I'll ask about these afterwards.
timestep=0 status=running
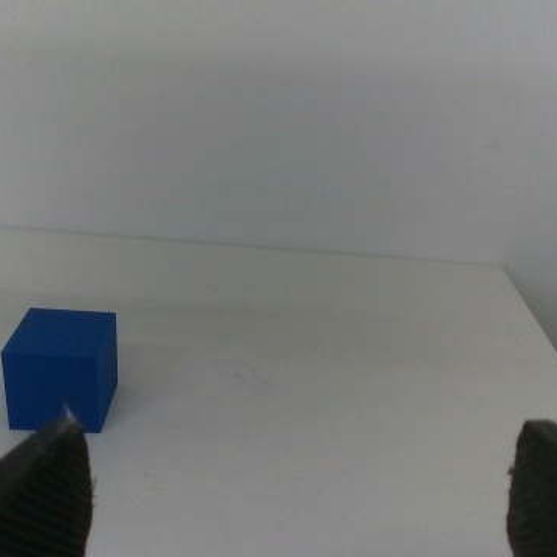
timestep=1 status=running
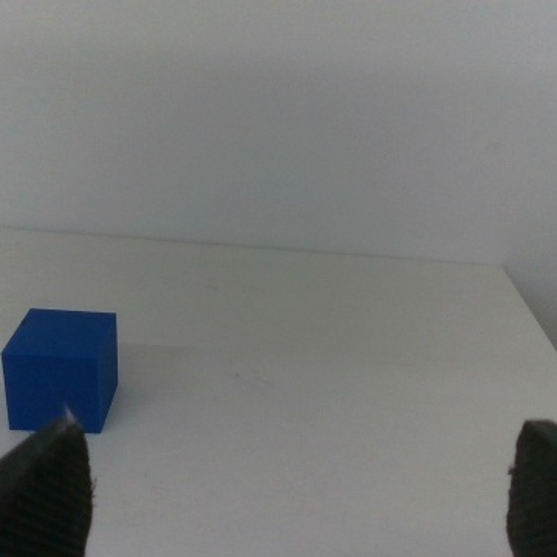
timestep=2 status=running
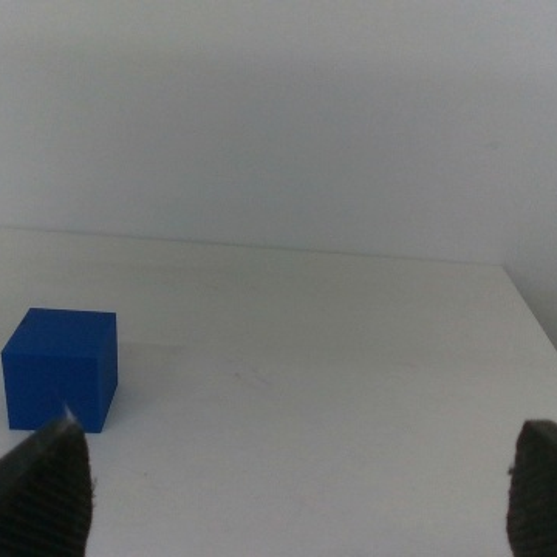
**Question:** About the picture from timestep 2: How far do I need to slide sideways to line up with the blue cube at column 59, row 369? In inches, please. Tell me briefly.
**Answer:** About 4.6 inches to the left, I think.

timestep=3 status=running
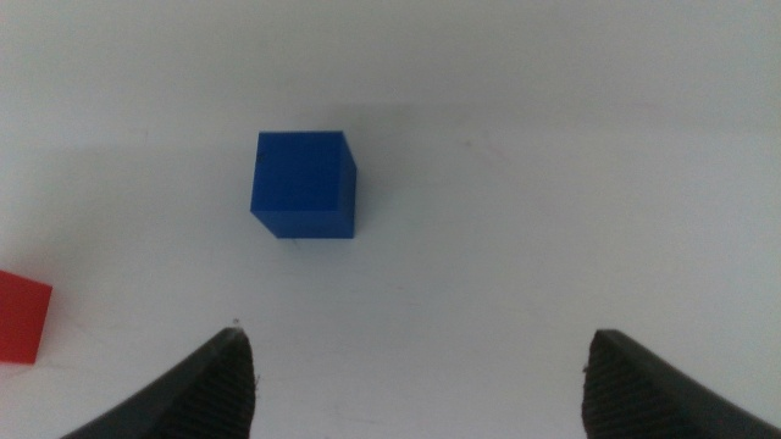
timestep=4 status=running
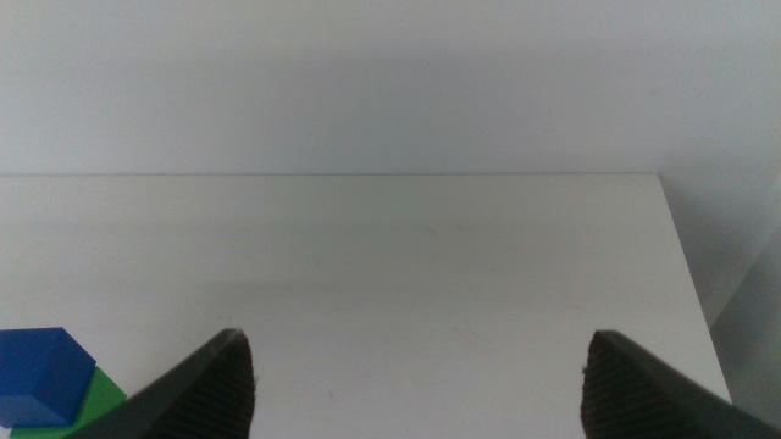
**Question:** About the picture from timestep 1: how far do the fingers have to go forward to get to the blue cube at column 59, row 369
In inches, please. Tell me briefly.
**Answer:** 9.1 inches in the pointing direction.

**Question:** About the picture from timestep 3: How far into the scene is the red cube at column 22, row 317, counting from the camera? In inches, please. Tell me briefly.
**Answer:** Close to 12.9 inches.

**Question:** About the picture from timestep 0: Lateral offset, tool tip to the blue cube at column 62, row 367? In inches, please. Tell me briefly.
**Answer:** 4.5 inches to the left.

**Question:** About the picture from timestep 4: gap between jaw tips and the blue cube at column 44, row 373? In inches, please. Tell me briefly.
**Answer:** My estimate: 13.5 inches.

